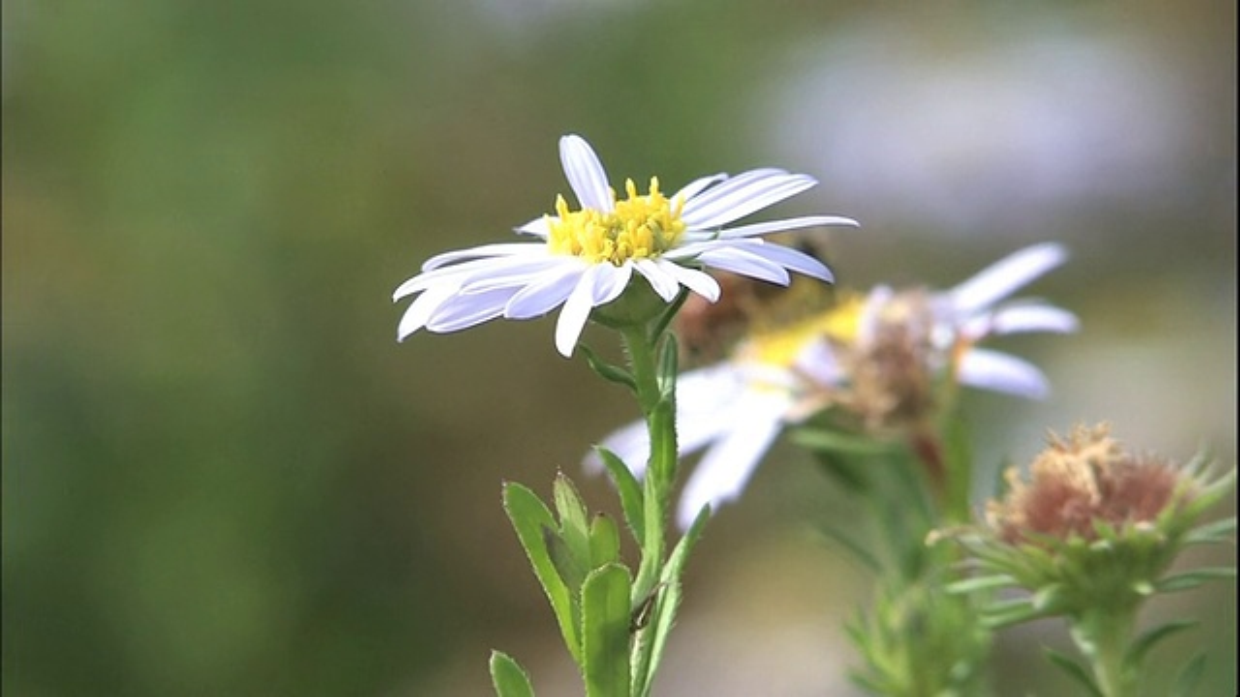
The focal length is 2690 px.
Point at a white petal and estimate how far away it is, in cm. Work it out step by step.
Position in the image: (471, 272)
Endpoints: (392, 295), (547, 254)
Size in the image = √((547 - 392)² + (295 - 254)²) = 160 px
True size ≈ 1.0 cm
Distance = focal length × true size / size in the image = 2690 × 1.0 / 160 = 16.8 cm
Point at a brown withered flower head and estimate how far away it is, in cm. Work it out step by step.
Position in the image: (1095, 533)
Endpoints: (929, 541), (1231, 490)
Size in the image = √((1231 - 929)² + (541 - 490)²) = 306 px
True size ≈ 2.2 cm
Distance = focal length × true size / size in the image = 2690 × 2.2 / 306 = 19.3 cm
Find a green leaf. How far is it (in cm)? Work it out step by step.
Position in the image: (541, 558)
Endpoints: (514, 483), (580, 663)
Size in the image = √((580 - 514)² + (663 - 483)²) = 192 px
True size ≈ 1.2 cm
Distance = focal length × true size / size in the image = 2690 × 1.2 / 192 = 16.8 cm
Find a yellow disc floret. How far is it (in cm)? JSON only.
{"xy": [619, 227], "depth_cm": 18.1}
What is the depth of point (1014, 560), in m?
0.19
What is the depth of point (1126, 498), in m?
0.19
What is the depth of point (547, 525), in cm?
16.4
